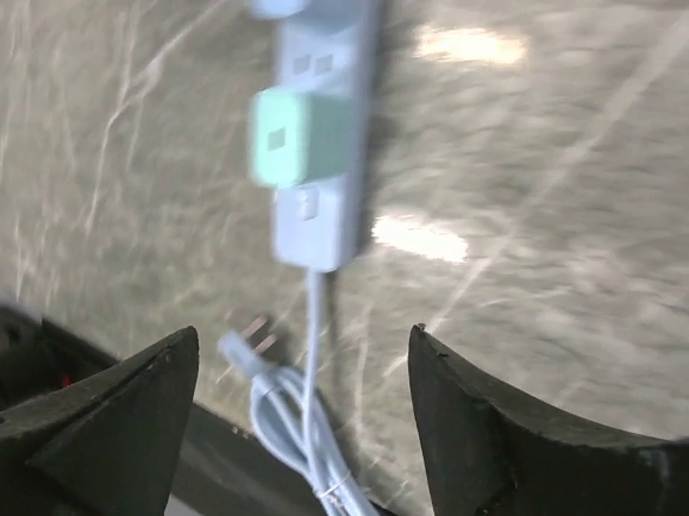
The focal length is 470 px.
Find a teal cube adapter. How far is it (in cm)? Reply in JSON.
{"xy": [299, 130], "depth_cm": 20.2}
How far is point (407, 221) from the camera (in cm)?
26.3
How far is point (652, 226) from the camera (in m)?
0.206
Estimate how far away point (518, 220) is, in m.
0.233
